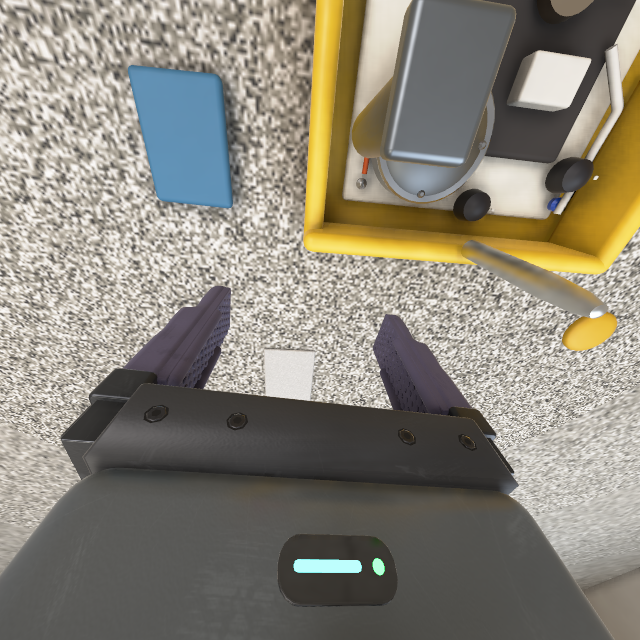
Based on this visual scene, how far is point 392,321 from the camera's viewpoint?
0.475 ft

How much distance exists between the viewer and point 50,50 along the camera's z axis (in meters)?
0.25

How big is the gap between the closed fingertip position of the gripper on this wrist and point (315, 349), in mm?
326

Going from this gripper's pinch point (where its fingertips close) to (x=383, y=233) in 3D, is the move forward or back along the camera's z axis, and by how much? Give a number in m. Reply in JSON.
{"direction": "forward", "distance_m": 0.134}

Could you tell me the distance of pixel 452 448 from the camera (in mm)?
63

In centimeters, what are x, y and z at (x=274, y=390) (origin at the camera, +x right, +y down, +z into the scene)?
(-9.8, 15.2, 52.1)

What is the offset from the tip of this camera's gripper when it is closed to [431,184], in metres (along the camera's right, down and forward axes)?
(0.126, -0.144, 0.103)

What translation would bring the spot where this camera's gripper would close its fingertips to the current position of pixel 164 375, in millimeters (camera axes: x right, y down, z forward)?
(-42, 17, -77)

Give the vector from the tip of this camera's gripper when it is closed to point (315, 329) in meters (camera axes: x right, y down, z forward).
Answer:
(-0.001, 0.017, 0.296)

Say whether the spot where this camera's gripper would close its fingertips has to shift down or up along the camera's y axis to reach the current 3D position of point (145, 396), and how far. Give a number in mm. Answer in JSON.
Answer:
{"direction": "down", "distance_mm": 18}

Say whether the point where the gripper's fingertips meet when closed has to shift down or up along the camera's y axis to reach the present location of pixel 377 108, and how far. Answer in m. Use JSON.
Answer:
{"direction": "up", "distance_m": 0.115}

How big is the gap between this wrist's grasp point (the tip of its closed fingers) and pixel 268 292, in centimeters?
26.9

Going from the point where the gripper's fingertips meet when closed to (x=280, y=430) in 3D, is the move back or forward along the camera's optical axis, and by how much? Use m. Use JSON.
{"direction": "back", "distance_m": 0.096}

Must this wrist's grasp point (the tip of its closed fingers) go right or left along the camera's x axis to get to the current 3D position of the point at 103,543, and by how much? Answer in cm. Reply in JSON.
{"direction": "left", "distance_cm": 2.4}

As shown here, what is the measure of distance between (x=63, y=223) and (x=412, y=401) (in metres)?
0.49

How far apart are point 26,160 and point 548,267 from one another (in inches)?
25.52

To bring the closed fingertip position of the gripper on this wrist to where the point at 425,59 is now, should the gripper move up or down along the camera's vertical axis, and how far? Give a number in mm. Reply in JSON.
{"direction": "up", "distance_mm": 99}

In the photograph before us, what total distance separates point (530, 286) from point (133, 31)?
44.8 cm

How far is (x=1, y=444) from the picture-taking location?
23.33 inches

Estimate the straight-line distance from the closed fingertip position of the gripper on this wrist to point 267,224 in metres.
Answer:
0.25
